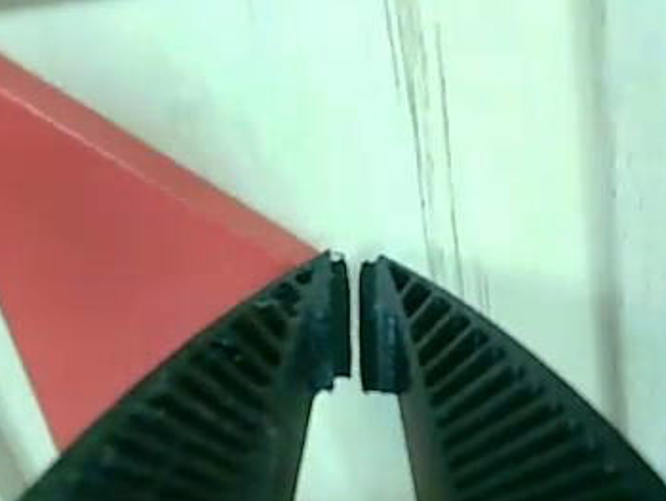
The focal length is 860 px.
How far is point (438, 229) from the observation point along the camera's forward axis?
0.129m

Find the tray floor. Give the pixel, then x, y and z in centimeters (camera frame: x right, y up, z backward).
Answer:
(495, 90), at (2.3, 2.2, -11.9)

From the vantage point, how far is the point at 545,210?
5.02 inches

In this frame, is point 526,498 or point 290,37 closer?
point 526,498

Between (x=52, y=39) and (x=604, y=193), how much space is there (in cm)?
8.2

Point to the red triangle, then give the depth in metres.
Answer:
[78,242], 0.134 metres

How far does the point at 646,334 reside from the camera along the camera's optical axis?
0.137 meters

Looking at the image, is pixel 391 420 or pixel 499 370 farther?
pixel 391 420

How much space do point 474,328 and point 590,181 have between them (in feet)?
0.103

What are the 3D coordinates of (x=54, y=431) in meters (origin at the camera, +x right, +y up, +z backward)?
(-0.046, -0.030, -0.152)

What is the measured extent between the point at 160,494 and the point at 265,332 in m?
0.027

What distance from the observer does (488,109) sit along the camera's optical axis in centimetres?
12.0

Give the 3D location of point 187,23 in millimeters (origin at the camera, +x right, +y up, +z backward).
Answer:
(-20, 31, -118)

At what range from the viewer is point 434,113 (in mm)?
122

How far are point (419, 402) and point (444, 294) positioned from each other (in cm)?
2.1

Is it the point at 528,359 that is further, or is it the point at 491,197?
the point at 491,197

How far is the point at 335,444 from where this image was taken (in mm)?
149

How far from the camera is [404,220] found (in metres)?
0.129

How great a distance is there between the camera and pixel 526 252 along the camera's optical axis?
131 mm
